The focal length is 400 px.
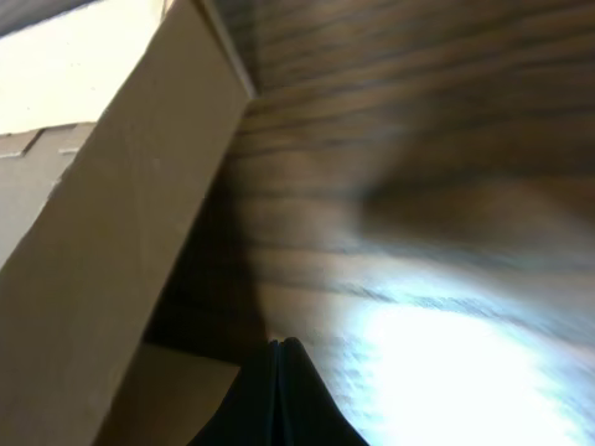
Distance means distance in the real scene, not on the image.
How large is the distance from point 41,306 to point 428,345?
0.342 feet

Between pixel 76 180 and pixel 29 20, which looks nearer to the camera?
pixel 76 180

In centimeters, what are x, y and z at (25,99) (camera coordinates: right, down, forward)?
(-11.1, -5.1, 15.8)

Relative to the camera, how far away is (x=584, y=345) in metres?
0.106

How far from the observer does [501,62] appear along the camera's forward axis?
10.3cm

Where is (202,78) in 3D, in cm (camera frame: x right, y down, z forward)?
(-2.6, -3.9, 10.7)

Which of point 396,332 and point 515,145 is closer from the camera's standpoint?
point 515,145

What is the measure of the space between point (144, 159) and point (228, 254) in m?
0.068

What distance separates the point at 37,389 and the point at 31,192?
3.65 inches

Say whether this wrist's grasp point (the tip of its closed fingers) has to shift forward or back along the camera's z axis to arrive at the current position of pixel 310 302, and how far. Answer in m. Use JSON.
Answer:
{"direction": "forward", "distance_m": 0.046}

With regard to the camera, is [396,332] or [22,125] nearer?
[396,332]

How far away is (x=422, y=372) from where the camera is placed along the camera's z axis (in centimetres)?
12.7

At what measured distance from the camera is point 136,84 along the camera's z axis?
88 mm

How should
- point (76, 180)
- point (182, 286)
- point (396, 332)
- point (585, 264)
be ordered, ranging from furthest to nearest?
point (182, 286)
point (396, 332)
point (585, 264)
point (76, 180)

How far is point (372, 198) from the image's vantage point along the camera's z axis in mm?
124

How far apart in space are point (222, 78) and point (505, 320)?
0.105 metres

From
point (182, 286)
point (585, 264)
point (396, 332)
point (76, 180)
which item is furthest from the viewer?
point (182, 286)

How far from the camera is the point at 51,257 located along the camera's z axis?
74 millimetres

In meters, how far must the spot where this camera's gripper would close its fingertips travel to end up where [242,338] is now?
0.067

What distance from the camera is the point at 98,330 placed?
0.084 meters

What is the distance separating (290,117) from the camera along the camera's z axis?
131 mm

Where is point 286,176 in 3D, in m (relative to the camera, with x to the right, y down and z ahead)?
(-0.004, -0.016, 0.136)

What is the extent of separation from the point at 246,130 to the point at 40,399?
0.098 m

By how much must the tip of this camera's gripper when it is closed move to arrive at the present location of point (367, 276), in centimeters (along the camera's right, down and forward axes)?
(2.7, -1.7, 3.5)

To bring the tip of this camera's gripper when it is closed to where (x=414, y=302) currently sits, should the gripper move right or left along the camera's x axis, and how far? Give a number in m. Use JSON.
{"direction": "right", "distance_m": 0.040}

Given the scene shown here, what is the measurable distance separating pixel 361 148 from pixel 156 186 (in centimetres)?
6.1

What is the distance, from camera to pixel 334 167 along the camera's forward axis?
12.8 cm
